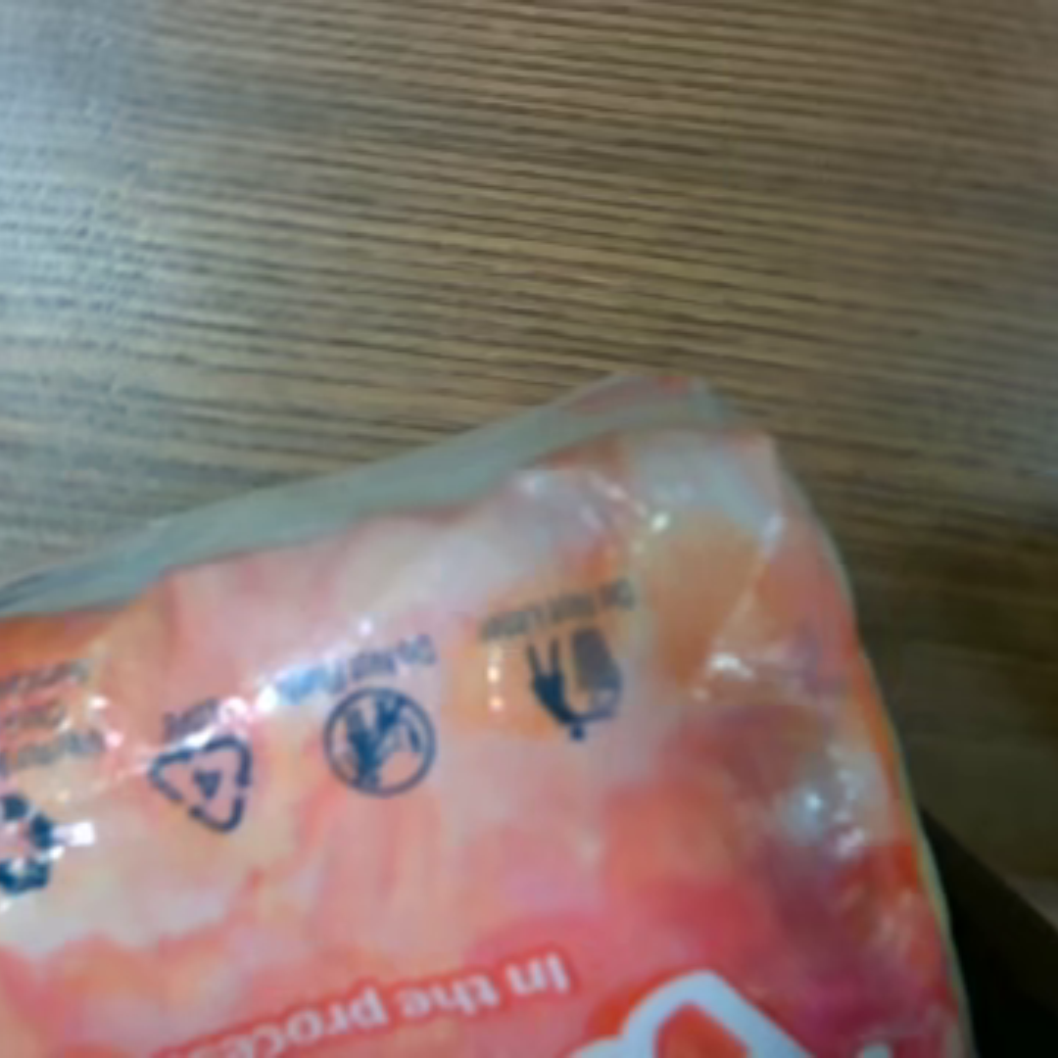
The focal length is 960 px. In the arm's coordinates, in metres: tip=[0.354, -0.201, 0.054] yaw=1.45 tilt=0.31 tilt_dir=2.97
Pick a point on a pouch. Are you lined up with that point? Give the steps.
Pouch: at (389, 768)
Going straight down, the gripper lands at: (525, 678)
Error right in the image ≈ -0.009 m
Error up in the image ≈ 0.024 m (measured in the arm's xy plane; from this camera angle, the point appears below the landing spot)
Image right, in the arm's axes = (cos(yaw), sin(yaw)) = (cos(1.45), sin(1.45)) = (0.121, 0.993)
Image up, in the arm's axes = (-sin(yaw), cos(yaw)) = (-0.993, 0.121)
Move = error right × image right + error up × image up = -0.009 × (0.121, 0.993) + 0.024 × (-0.993, 0.121) = (-0.025, -0.006) m
Goal = tip + move = (0.354, -0.201) + (-0.025, -0.006) = (0.329, -0.207) m
Length of the move = √((-0.025)² + (-0.006)²) = 0.026 m
Lined up (within 0.02 m)? 0.026 ≥ 0.02, so no
